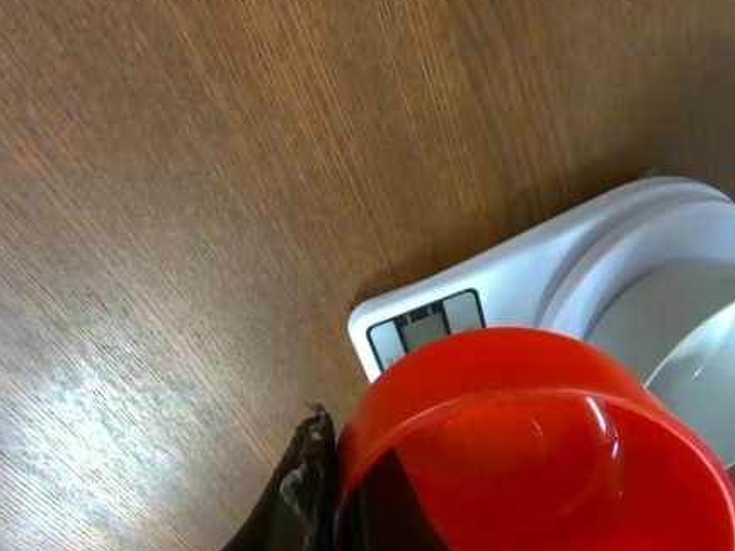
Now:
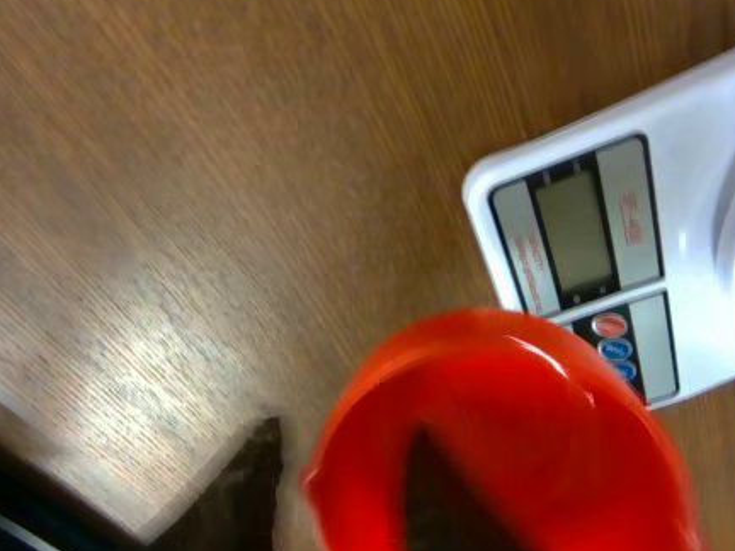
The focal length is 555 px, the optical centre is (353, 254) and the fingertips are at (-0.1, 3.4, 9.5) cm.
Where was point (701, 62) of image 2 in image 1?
[514, 236]
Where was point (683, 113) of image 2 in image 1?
[500, 277]
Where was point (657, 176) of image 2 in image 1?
[486, 316]
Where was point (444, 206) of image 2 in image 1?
[334, 333]
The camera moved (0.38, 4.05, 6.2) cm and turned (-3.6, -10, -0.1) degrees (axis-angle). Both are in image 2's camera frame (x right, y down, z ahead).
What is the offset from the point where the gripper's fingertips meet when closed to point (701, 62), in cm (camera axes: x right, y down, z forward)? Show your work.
Match in image 1: (514, 236)
Lens distortion: small
Without the rotation = (514, 236) rotated by (3.6, 10, 0.1) degrees = (627, 199)
Parallax in y = 199 - 62 = 137 px
Pixels from centre = 199 - 254 = -55 px
Depth = (focal length · move down - pixels from centre · move ahead) / parallax = (555 · 4.05 - (-55) · 6.2) / 137 = (2247.75 - (-341)) / 137 = 2588.75 / 137 = 18.9 cm
Right of the camera ≈ 12.0 cm
Down from the camera ≈ -6.7 cm
Offset = (right, down, depth) - fingertips = (12.0, -6.7, 18.9) - (-0.1, 3.4, 9.5) = (12.1, -10.1, 9.4) cm
Would the fingertips close on that exact spot? no
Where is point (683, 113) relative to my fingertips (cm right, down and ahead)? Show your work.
Match in image 1: (500, 277)
Lens distortion: small
Without the rotation = (500, 277) rotated by (3.6, 10, 0.1) degrees = (610, 243)
Parallax in y = 243 - 113 = 130 px
Pixels from centre = 243 - 254 = -11 px
Depth = (focal length · move down - pixels from centre · move ahead) / parallax = (555 · 4.05 - (-11) · 6.2) / 130 = (2247.75 - (-68.2)) / 130 = 2315.95 / 130 = 17.8 cm
Right of the camera = (x - centre x) · depth / focal length = (683 - 353) · 17.8 / 555 = 10.6 cm
Down from the camera = (y - centre y) · depth / focal length = (113 - 254) · 17.8 / 555 = -4.5 cm
Offset = (right, down, depth) - fingertips = (10.6, -4.5, 17.8) - (-0.1, 3.4, 9.5) = (10.7, -7.9, 8.3) cm
Would the fingertips close on that exact spot? no
